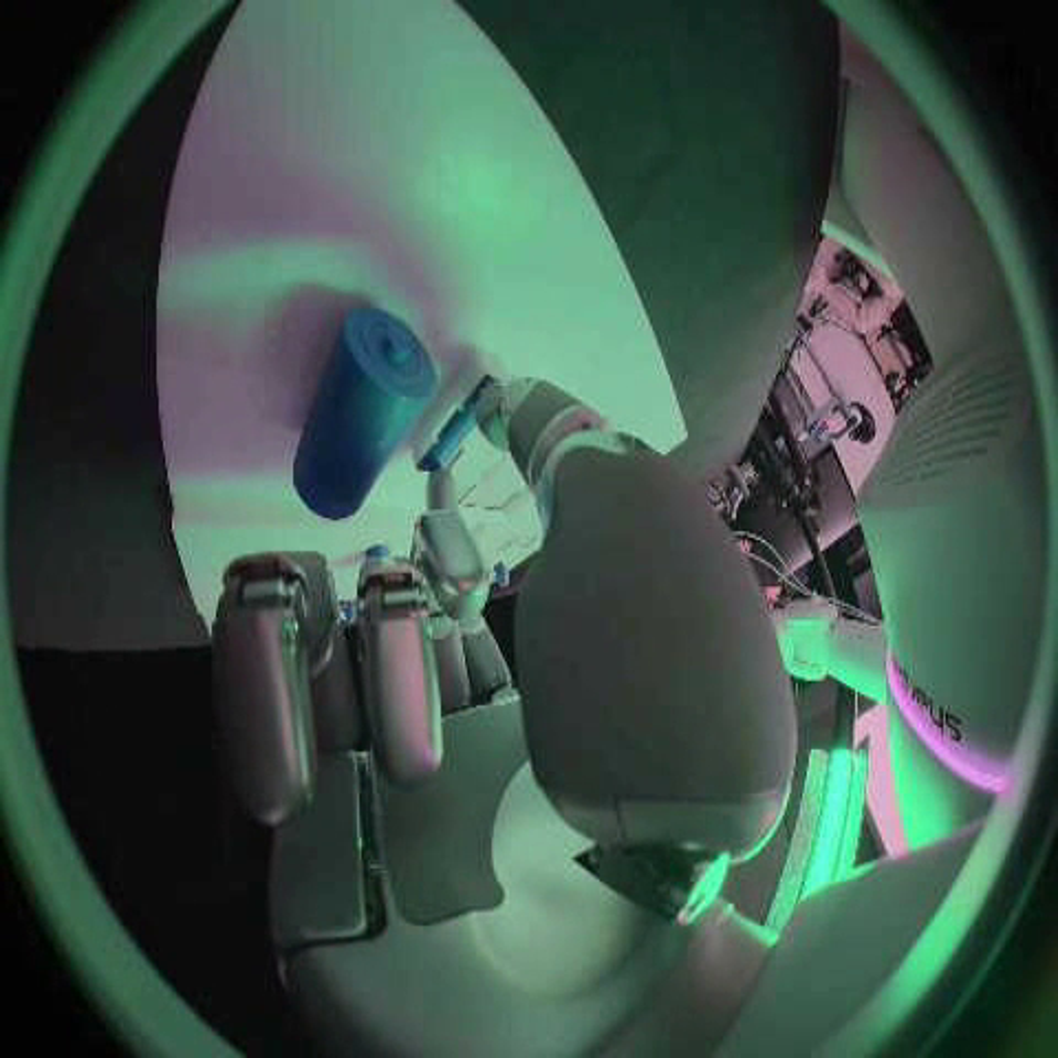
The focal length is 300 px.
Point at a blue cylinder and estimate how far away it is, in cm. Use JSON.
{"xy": [358, 411], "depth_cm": 7.6}
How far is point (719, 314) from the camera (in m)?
0.15
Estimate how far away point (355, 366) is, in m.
0.07
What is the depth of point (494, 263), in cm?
8.8
